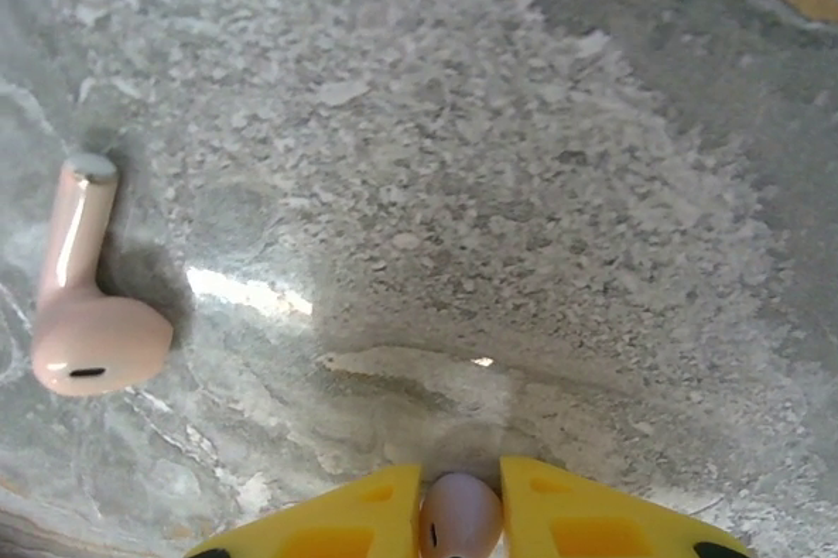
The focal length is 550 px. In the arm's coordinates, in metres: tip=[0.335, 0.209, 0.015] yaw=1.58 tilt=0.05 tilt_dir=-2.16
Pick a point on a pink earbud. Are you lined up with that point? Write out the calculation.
Pink earbud: at (459, 533)
Where the gripper would land: (460, 485)
Offset right in the picture ≈ 0.000 m
Offset up in the picture ≈ 0.001 m
Picture right, in the arm's axes = (cos(yaw), sin(yaw)) = (cos(1.58), sin(1.58)) = (-0.009, 1.000)
Picture up, in the arm's axes = (-sin(yaw), cos(yaw)) = (-1.000, -0.009)
Move = offset right × picture right + offset up × picture up = 0.000 × (-0.009, 1.000) + 0.001 × (-1.000, -0.009) = (-0.001, 0.000) m
New position = tip + move = (0.335, 0.209) + (-0.001, 0.000) = (0.334, 0.209) m
Distance to move = √((-0.001)² + 0.000²) = 0.001 m
Lined up (within 0.02 m)? 0.001 < 0.02, so yes
